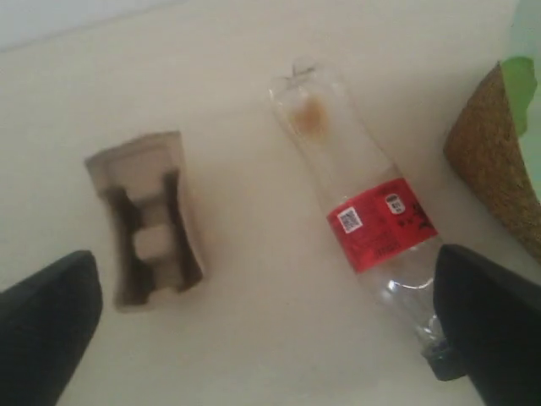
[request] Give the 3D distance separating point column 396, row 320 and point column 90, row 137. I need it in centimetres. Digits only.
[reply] 29.5
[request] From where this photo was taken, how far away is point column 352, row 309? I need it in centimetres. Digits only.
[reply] 31.1
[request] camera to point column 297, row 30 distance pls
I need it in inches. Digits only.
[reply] 15.5
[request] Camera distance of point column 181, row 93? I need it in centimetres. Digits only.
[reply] 37.9
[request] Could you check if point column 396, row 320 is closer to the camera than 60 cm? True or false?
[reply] True
